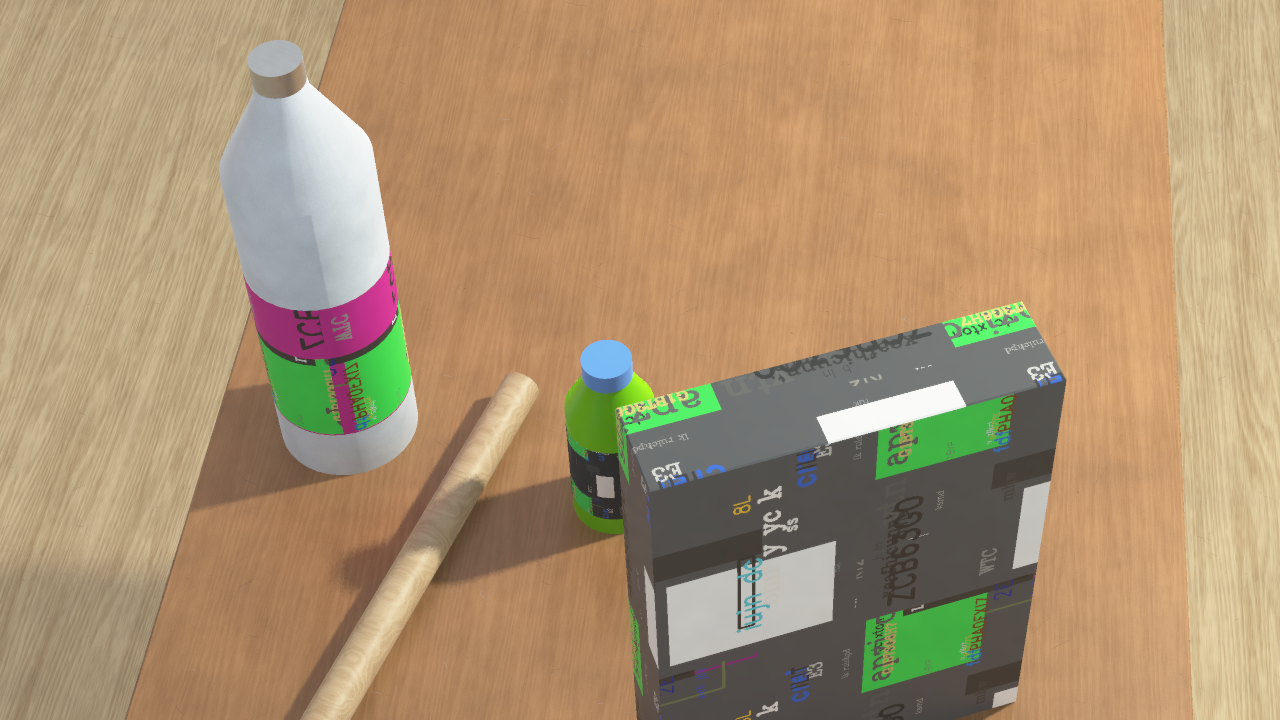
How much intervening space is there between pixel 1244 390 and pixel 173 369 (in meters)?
1.271

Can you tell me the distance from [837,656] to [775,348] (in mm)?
326

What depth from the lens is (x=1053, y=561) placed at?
4.599 feet

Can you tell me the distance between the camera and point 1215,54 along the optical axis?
309.0 centimetres

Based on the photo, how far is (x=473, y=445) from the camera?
144.5cm

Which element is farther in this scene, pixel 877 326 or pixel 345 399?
pixel 877 326

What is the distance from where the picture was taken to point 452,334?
5.052 ft

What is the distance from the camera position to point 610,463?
4.508ft

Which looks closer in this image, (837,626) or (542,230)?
(837,626)

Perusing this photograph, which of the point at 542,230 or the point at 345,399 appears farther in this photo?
the point at 542,230

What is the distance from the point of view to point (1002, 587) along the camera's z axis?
1242mm

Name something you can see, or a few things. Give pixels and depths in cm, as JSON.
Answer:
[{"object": "bottle", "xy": [318, 270], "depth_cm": 132.4}]

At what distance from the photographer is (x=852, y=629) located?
4.026ft

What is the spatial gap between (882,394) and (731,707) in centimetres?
22.5

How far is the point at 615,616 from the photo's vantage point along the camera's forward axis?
138.7 centimetres

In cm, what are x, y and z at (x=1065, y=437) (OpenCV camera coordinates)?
(26.9, 4.9, 146.4)

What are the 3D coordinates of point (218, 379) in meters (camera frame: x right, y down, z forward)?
(-0.505, 0.023, 2.778)

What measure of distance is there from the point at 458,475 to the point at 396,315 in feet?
0.352
